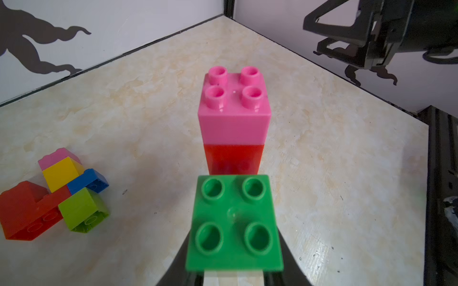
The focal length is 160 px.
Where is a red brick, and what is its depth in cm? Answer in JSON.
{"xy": [234, 158], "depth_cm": 8.8}
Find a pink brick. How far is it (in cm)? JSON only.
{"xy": [234, 109], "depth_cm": 7.0}
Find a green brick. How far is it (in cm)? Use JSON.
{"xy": [234, 222], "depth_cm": 6.0}
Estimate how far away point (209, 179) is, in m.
0.068
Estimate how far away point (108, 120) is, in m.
0.307
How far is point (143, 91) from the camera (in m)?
0.354
